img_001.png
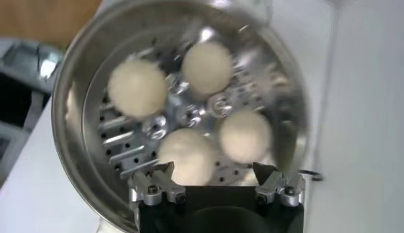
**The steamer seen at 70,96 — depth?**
Its depth is about 22.4 centimeters.

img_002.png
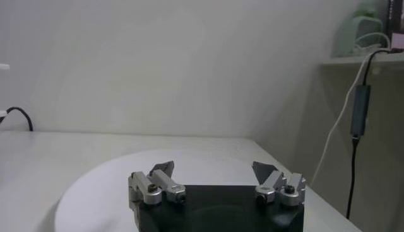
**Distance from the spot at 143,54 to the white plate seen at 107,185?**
About 39.2 centimeters, straight-line.

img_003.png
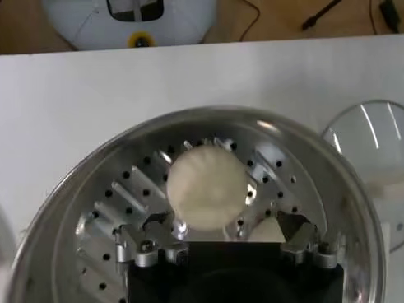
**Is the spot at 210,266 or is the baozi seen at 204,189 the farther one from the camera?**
Farther: the baozi seen at 204,189

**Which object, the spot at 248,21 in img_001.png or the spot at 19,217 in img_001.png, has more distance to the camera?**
The spot at 19,217 in img_001.png is farther.

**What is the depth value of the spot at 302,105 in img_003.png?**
That's 45.1 centimeters.

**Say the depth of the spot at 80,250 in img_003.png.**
Estimated at 24.5 centimeters.

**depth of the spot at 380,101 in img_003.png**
I'd estimate 47.9 centimeters.

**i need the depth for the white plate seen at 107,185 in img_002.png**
The depth is 33.1 centimeters.

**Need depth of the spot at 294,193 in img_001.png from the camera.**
I'd say 14.7 centimeters.

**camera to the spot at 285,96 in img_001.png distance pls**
Estimated at 28.6 centimeters.

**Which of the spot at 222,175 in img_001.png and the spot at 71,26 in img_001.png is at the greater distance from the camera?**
The spot at 71,26 in img_001.png is farther.

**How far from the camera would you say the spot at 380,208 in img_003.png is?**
Depth: 48.1 centimeters.

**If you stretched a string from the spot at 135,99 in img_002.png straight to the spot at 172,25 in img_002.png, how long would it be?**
roughly 24.1 centimeters

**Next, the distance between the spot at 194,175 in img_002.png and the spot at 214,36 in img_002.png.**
It's about 41.7 centimeters.

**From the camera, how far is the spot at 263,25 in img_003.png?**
About 118.0 centimeters from the camera.

